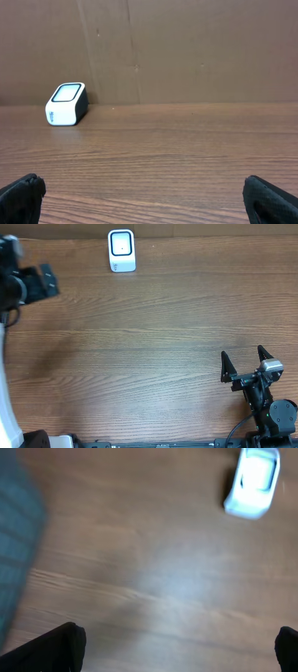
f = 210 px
Sideways move to line up with the blurred basket at <3, 550>, please. In m, please. Reply in plain English.
=> 0.235 meters to the left to line up with the blurred basket at <3, 550>.
How far forward must the end effector still travel before its fingertips come level with the blurred basket at <3, 550> in m? Tell me briefly.
=> That'd be 0.182 meters.
